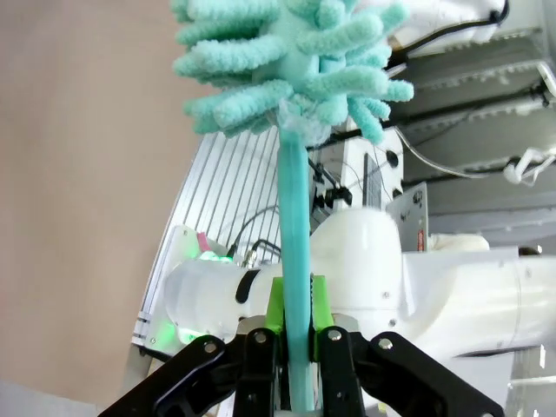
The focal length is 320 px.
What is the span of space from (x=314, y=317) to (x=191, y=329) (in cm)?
46.9

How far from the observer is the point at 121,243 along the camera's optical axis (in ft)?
1.165

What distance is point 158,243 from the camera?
39.8 cm

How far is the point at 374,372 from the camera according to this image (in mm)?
96

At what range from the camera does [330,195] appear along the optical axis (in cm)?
94.2

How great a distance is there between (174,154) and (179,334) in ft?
1.077

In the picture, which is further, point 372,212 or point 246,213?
point 246,213

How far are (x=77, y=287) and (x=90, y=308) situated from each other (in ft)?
0.099

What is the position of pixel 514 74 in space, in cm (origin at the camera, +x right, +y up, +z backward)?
(264.3, 157.0, -258.3)

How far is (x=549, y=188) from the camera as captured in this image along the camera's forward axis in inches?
82.37

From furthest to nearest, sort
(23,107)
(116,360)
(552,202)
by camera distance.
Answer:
(552,202)
(116,360)
(23,107)

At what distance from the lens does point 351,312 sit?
336 mm

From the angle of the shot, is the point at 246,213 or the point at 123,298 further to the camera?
the point at 246,213

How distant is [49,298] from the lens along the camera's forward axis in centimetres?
27.1

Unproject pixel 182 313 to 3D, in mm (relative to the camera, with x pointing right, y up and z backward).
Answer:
(-169, -174, -515)

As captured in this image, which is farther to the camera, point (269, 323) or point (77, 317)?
point (77, 317)

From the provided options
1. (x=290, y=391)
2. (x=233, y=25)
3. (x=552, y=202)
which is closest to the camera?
(x=233, y=25)

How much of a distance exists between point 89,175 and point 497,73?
393.6cm

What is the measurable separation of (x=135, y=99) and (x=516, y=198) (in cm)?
302.0

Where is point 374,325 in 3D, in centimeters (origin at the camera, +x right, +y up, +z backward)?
(10.7, -12.6, -32.9)

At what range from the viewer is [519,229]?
7.164 ft

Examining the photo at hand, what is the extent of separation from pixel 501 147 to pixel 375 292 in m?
3.084

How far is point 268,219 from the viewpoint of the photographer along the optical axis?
799 millimetres
